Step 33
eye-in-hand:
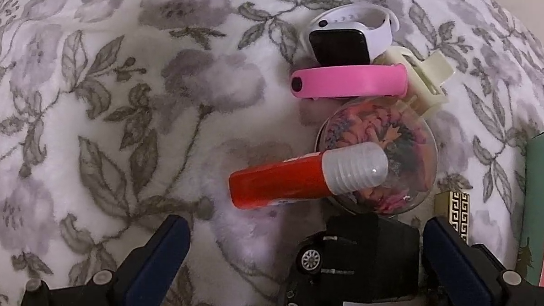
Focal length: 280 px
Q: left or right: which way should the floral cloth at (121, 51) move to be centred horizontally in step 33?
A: right
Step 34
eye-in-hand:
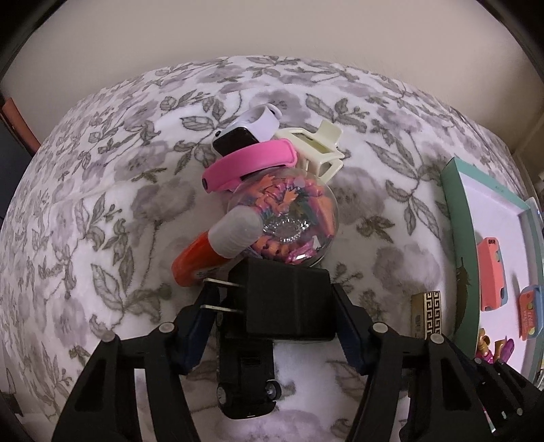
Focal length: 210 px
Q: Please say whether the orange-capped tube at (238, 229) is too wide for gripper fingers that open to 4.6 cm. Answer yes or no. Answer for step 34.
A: no
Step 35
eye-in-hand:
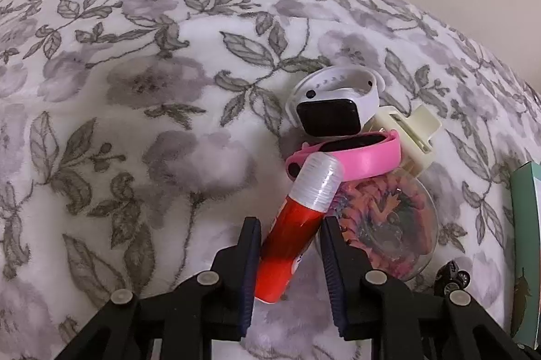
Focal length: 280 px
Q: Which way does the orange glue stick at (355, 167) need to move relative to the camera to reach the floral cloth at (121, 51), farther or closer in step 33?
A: farther
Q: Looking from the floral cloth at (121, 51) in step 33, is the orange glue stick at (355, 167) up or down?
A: down
